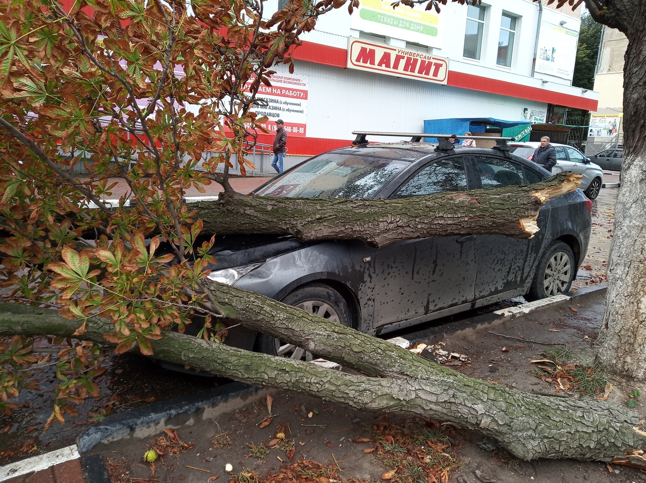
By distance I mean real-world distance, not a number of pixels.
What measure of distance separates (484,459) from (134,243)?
212 cm

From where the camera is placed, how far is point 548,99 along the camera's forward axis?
25.7 meters

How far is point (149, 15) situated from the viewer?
2119mm

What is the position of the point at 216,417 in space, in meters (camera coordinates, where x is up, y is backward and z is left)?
(-1.01, -2.78, 0.61)

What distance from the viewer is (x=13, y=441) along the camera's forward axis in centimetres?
277

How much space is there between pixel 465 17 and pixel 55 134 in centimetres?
2174

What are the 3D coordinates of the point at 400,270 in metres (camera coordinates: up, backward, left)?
(-0.23, -3.75, -0.60)

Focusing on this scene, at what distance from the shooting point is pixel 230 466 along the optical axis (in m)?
2.46

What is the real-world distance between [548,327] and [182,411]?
131 inches

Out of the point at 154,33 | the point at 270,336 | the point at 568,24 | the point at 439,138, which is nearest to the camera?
the point at 154,33

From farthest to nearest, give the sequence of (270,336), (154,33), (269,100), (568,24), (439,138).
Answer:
(568,24) > (269,100) > (439,138) > (270,336) > (154,33)

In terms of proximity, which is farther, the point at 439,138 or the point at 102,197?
the point at 439,138

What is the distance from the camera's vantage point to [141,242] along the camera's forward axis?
2164mm

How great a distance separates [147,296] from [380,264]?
1.79m

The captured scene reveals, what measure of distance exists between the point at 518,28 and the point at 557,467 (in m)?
25.1

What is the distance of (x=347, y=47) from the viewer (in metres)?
17.0

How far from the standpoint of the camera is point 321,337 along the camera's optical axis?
280 centimetres

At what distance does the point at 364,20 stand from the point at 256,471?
17.7 meters

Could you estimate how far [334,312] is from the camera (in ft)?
11.3

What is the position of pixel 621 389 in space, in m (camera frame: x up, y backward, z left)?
(-0.98, -3.21, -1.97)

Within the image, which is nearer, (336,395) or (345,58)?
(336,395)

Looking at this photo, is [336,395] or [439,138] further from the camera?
[439,138]

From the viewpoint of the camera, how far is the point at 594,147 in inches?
1441
